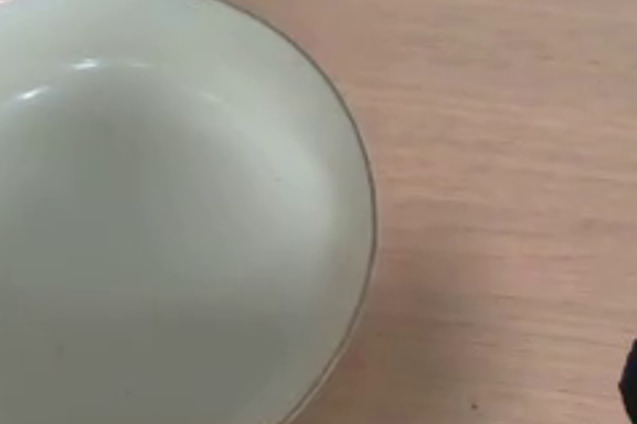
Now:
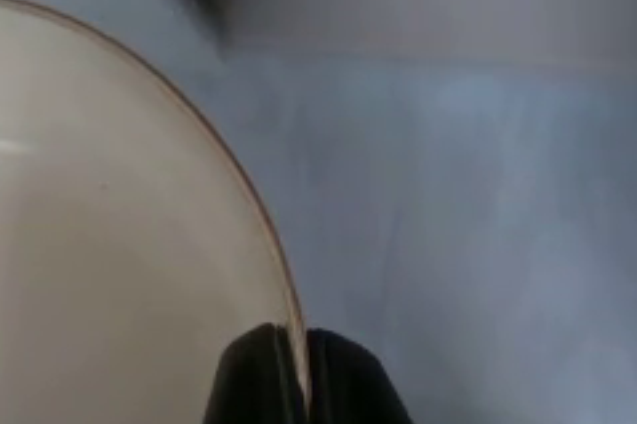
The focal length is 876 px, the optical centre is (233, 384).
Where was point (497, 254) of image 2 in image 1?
out of view
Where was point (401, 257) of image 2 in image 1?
out of view
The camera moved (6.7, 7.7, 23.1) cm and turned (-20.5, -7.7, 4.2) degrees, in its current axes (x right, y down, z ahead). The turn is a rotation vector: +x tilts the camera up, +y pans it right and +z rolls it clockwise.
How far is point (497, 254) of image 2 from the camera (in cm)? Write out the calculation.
Match in image 1: out of view, so can't triangulate
Depth by eye ≈ 65.8 cm
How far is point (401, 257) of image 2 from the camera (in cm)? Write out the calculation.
Match in image 1: out of view, so can't triangulate
Depth by eye ≈ 68.0 cm
